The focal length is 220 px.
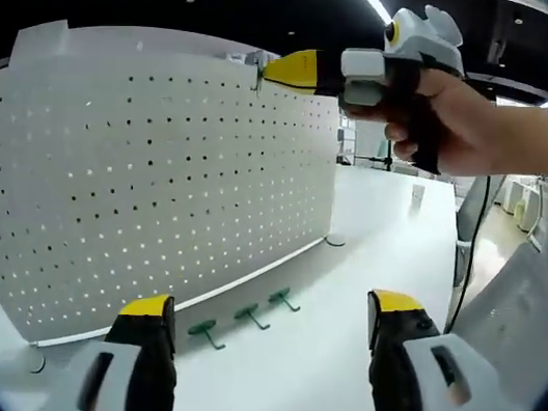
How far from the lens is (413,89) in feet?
0.407

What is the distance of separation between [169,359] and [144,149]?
0.229 metres

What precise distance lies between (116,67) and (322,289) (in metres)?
0.456

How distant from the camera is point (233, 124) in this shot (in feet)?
0.975

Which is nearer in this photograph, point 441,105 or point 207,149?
point 441,105

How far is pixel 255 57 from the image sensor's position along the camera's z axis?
2418mm

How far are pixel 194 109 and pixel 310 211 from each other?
13.17 inches

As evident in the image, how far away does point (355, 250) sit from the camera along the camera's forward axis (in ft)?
1.667

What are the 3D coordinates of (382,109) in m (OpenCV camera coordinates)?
(0.099, -0.086, 0.169)

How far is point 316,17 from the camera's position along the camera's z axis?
7.137 ft

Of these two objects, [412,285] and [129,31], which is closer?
[412,285]

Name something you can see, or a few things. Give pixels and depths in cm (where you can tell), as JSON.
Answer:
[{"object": "white table", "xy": [288, 377], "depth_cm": 20.4}, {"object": "white perforated mounting plate", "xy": [142, 180], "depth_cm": 22.8}, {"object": "small green hook", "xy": [259, 73]}]

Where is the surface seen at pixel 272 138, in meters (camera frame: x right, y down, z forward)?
(-0.002, -0.112, 0.357)

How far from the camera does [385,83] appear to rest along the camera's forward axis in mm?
127

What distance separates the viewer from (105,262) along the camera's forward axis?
0.210 metres

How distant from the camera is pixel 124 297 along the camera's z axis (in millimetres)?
234

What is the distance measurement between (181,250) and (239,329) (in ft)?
0.466

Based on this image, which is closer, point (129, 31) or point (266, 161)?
point (266, 161)
